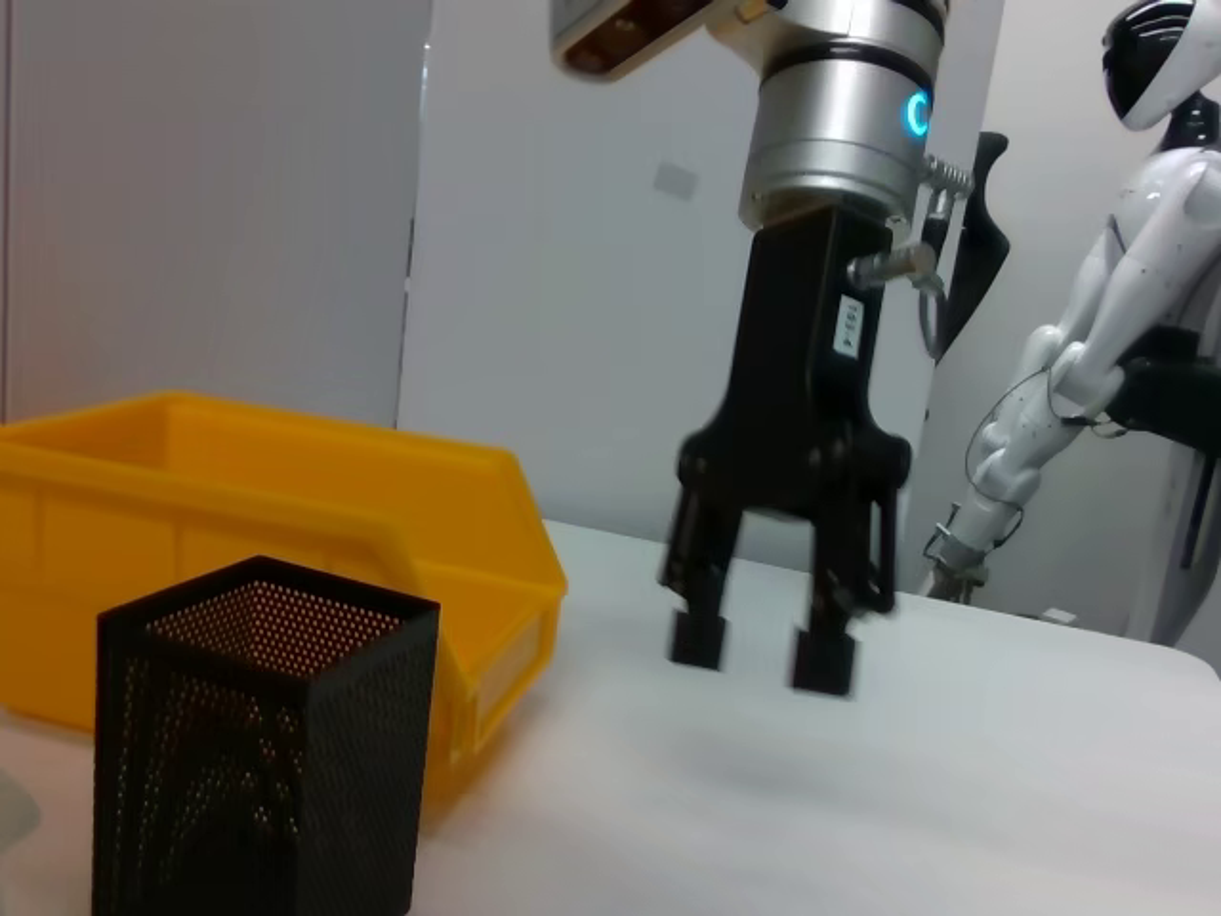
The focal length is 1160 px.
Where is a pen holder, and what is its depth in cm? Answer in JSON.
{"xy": [258, 754], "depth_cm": 31.8}
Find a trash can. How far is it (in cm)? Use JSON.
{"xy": [289, 518], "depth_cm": 42.8}
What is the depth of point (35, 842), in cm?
41.0
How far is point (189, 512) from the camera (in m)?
0.441
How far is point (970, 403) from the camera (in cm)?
253.1
